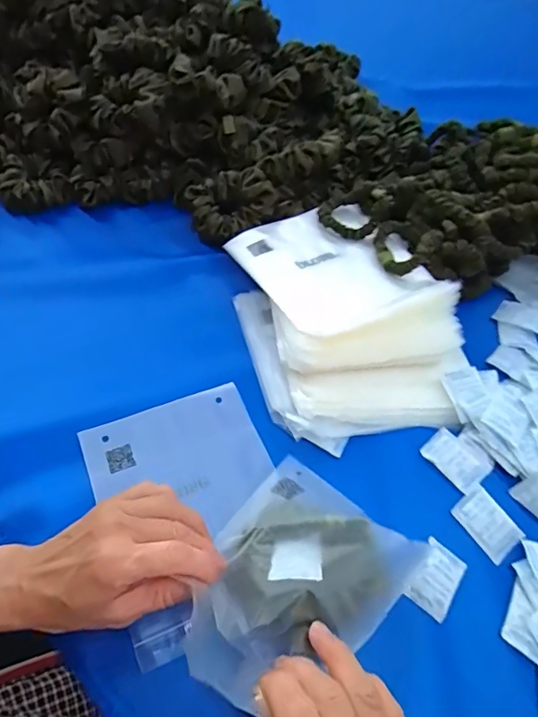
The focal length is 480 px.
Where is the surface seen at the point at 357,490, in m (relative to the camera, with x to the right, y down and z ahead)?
(0.068, 0.103, 0.374)

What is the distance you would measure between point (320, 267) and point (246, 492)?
9.14 inches

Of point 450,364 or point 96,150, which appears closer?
point 450,364

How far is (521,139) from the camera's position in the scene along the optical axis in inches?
21.74

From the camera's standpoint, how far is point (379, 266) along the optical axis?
47.1 centimetres

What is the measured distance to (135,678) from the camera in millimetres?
291

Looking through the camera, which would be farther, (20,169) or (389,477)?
(20,169)

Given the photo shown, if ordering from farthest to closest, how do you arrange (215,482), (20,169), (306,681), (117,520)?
(20,169) > (215,482) > (117,520) > (306,681)

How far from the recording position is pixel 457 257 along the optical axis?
45.8 centimetres

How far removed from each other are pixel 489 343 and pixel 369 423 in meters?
0.17

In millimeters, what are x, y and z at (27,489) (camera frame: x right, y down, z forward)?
(-184, 100, 349)

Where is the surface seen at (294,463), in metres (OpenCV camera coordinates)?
(0.020, 0.085, 0.382)

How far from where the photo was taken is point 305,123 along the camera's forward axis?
639 mm

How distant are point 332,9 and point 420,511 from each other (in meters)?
1.64

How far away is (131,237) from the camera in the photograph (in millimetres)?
538

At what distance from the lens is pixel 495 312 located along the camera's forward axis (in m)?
0.50

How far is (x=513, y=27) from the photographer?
1.37m

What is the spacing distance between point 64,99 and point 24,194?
11.4 cm

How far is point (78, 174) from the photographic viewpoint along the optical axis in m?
0.56

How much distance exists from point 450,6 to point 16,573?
1.74 m

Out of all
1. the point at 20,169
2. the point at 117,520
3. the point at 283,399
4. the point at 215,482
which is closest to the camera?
the point at 117,520

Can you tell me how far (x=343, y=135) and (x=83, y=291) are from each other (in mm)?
414

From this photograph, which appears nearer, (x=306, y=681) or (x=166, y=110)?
(x=306, y=681)
